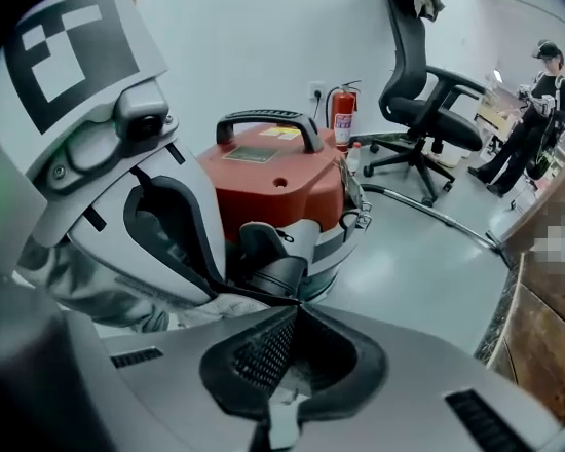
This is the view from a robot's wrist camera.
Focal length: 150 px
Looking through the camera, pixel (354, 275) is about 45.8 cm away.
From the lens, the fire extinguisher at pixel (341, 117) is about 74.1 cm away.
Seen from the camera, pixel (427, 299) lies at a depth of 35.8 cm.
